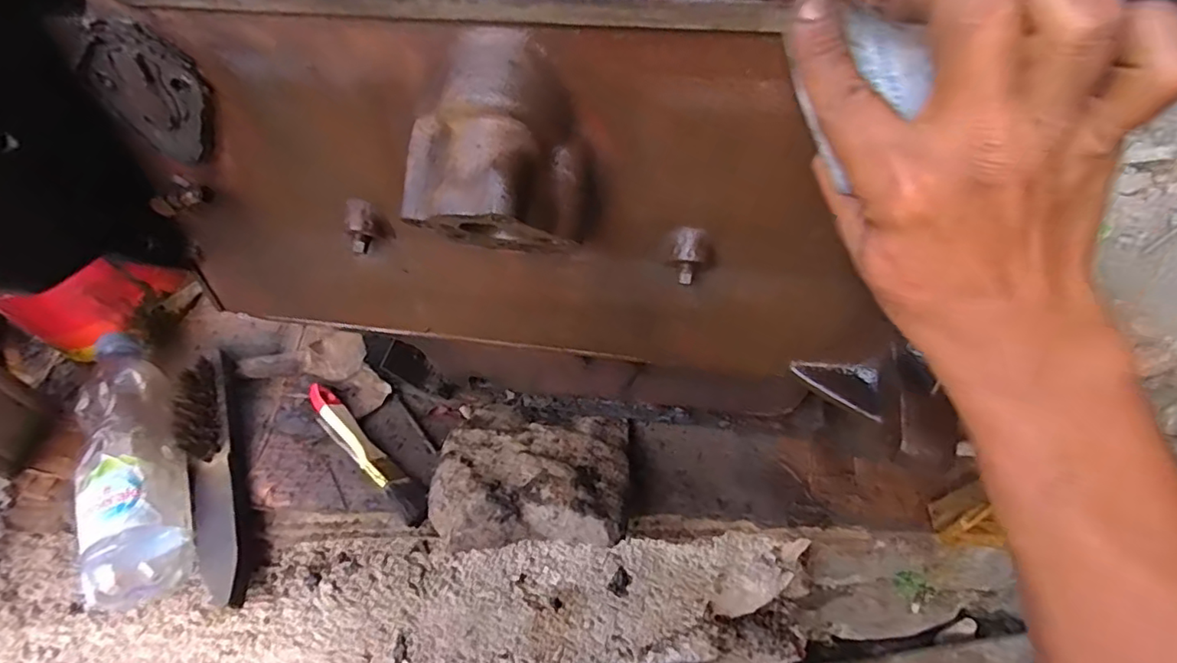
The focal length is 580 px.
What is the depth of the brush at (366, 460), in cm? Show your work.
Opposite edges: (310, 384), (426, 516)
True span across the view ≈ 14.7 cm
Span in the image = sqrt((426 - 310)^2 + (516 - 384)^2) = 176 px
Depth = focal length * true span / span in the image = 580 * 14.7 / 176 = 48.4 cm
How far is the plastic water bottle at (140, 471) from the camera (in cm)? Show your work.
Opposite edges: (121, 332), (139, 605)
True span across the view ≈ 22.4 cm
Span in the image = sqrt((139 - 121)^2 + (605 - 332)^2) = 274 px
Depth = focal length * true span / span in the image = 580 * 22.4 / 274 = 47.4 cm
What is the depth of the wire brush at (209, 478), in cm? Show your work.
Opposite edges: (197, 359), (218, 606)
True span across the view ≈ 20.5 cm
Span in the image = sqrt((218 - 197)^2 + (606 - 359)^2) = 248 px
Depth = focal length * true span / span in the image = 580 * 20.5 / 248 = 47.9 cm
